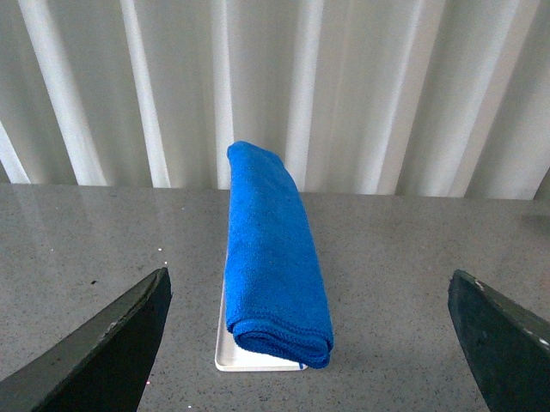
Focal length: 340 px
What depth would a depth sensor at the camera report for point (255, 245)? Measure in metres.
approximately 0.336 m
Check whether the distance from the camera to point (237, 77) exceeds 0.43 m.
yes
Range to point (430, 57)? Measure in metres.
approximately 0.616 m
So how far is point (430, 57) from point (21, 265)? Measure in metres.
approximately 0.758 m
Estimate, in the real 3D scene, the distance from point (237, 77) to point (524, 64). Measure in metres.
approximately 0.528 m
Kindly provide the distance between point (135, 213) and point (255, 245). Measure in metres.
approximately 0.393 m
